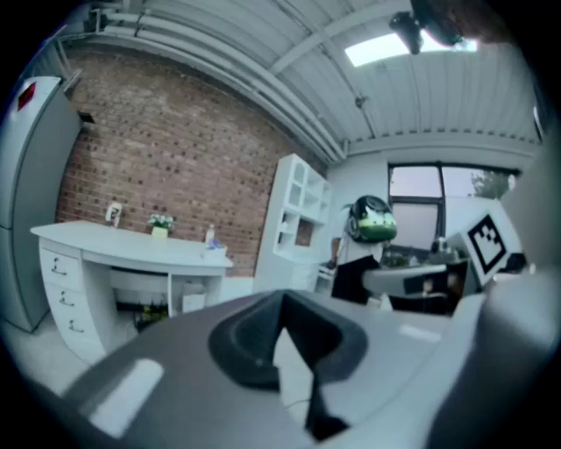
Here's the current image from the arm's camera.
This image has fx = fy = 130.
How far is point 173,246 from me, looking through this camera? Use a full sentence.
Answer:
Relative to the camera, point 173,246 sits at a depth of 0.74 m.
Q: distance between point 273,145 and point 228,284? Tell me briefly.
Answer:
The 3D distance between point 273,145 and point 228,284 comes to 1.78 m.
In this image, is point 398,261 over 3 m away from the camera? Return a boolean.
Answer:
False
